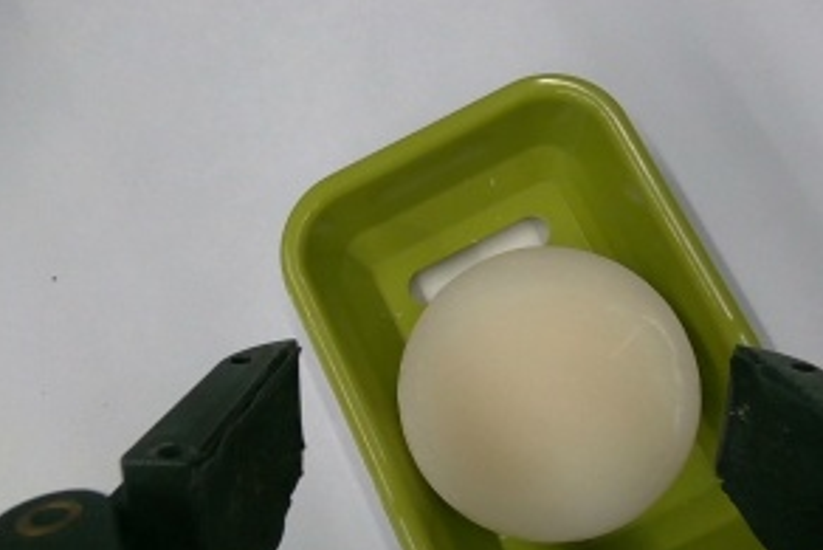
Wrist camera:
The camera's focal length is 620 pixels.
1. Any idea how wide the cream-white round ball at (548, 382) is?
6.4 cm wide.
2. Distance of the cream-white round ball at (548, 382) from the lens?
It's roughly 13.0 cm from the lens.
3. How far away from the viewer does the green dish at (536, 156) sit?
Its depth is about 16.9 cm.
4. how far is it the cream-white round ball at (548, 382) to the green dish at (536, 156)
Roughly 7.0 cm in a straight line.
